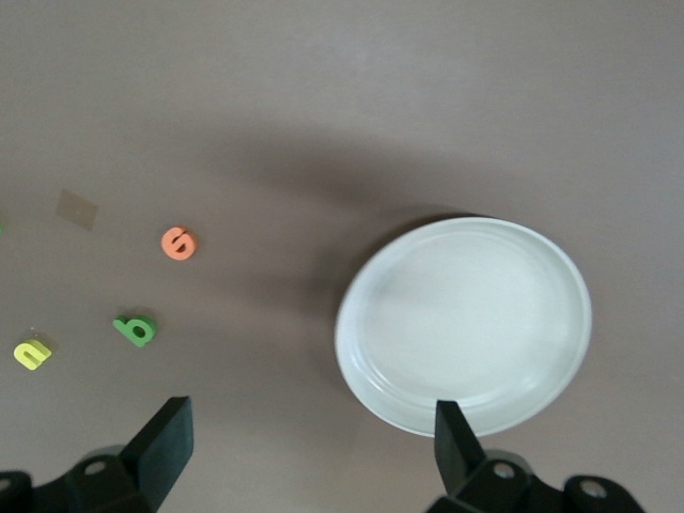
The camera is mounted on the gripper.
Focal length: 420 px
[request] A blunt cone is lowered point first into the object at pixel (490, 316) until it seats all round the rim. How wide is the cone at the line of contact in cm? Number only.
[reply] 18.9
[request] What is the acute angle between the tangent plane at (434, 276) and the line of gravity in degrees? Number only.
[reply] 88
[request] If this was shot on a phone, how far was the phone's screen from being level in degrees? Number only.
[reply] 19
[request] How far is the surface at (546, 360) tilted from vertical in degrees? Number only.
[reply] 65
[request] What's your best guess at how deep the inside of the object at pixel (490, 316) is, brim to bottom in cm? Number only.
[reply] 1.8
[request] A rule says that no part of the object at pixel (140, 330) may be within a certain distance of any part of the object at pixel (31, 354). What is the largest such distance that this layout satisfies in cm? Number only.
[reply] 7.1
